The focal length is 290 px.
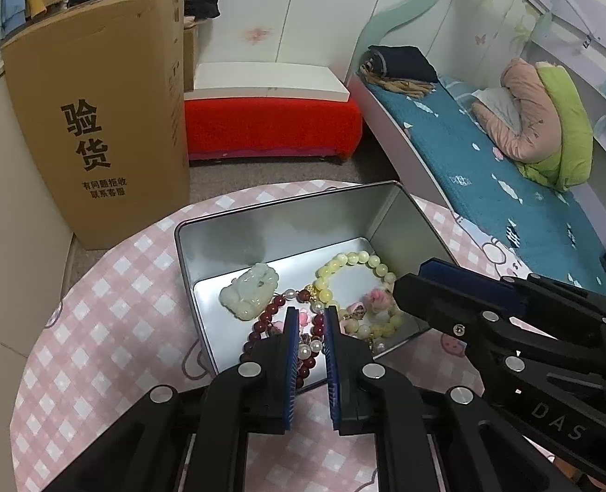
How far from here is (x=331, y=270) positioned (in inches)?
8.16

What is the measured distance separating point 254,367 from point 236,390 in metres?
0.010

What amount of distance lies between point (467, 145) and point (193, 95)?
1121 mm

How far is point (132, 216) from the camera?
0.828 m

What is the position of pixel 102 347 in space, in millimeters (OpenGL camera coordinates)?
(-135, -68, -149)

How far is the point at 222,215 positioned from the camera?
141 millimetres

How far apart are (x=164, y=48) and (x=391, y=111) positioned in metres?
0.876

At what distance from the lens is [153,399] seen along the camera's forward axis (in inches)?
2.46

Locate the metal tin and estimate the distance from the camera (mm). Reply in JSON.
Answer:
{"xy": [293, 229], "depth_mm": 182}

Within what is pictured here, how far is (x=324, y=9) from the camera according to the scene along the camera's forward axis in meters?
0.974

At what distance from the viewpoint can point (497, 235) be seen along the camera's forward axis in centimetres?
72.3

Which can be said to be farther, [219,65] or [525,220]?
[219,65]

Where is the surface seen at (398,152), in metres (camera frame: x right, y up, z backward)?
(0.362, 0.357, -1.015)

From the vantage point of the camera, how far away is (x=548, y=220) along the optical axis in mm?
870

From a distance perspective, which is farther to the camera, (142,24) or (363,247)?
(142,24)

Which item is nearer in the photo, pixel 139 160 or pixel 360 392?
pixel 360 392

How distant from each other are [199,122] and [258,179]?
37.5 centimetres

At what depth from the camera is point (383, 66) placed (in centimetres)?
102.9
